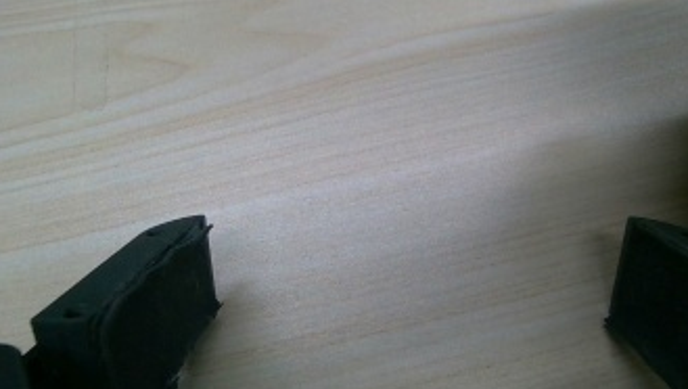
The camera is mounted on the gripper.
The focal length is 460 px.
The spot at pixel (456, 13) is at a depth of 150mm.
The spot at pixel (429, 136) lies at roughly 127mm from the camera.
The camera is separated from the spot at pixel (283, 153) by 128mm.
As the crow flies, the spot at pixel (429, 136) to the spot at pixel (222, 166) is 58mm.
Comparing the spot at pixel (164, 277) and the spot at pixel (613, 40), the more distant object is the spot at pixel (613, 40).
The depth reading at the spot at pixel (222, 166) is 127mm.
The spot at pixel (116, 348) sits 63mm from the camera.
